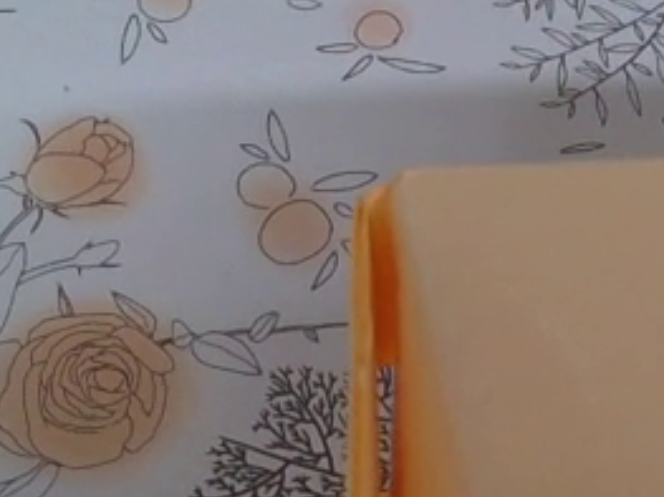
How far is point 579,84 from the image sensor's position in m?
0.180

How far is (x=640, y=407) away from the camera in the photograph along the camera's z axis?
75mm

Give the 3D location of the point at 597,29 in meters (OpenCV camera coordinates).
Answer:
(0.049, -0.040, 0.185)

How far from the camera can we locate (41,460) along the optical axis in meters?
0.154

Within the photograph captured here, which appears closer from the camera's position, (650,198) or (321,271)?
(650,198)

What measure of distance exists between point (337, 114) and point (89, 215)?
1.82 inches

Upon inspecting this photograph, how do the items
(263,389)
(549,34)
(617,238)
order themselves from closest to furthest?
(617,238) < (263,389) < (549,34)

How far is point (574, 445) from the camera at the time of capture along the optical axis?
0.239 feet

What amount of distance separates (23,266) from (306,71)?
60 millimetres

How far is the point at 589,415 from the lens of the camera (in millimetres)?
75

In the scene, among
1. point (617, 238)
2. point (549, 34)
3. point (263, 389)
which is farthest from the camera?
point (549, 34)

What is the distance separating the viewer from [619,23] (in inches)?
7.29

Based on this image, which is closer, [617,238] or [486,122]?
[617,238]

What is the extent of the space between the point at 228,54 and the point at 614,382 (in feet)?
0.403

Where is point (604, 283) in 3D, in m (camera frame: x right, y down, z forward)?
(0.024, 0.003, 0.086)

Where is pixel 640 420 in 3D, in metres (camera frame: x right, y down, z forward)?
(0.024, 0.013, 0.074)

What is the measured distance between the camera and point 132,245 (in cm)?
16.9

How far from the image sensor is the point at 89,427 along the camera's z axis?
15.6 cm

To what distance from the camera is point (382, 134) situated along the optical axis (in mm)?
177

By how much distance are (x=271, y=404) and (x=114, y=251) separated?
0.124ft

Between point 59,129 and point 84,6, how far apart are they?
0.084 ft

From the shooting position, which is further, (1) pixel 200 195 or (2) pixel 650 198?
(1) pixel 200 195

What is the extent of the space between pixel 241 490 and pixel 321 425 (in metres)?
0.016
